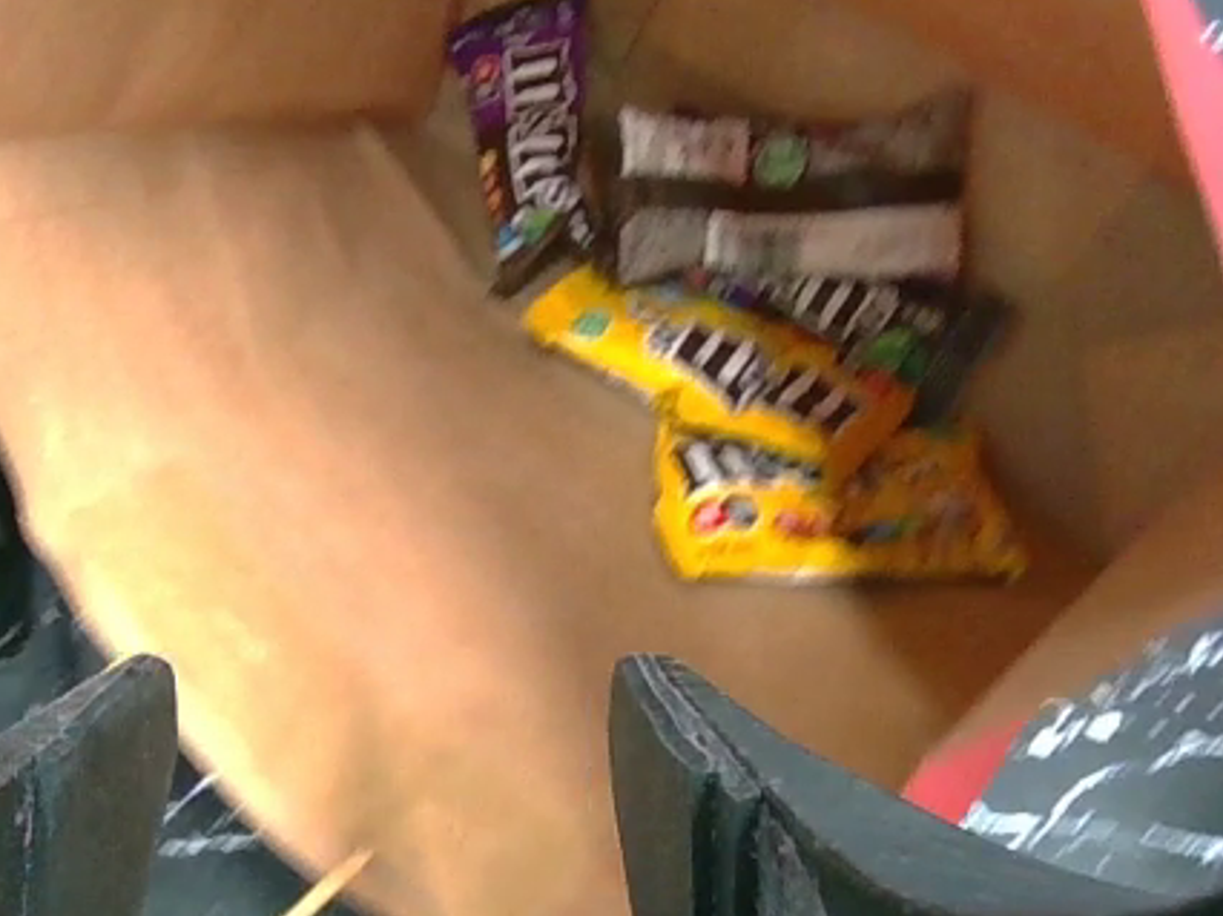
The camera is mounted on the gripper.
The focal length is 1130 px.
If the camera pans steadily, which direction, left or right, keeps the paper bag seen at (311, 478) in view the longest? Answer: left
If a curtain were drawn across the photo starting from the left edge, would the paper bag seen at (311, 478) be hidden before the centre is? Answer: yes
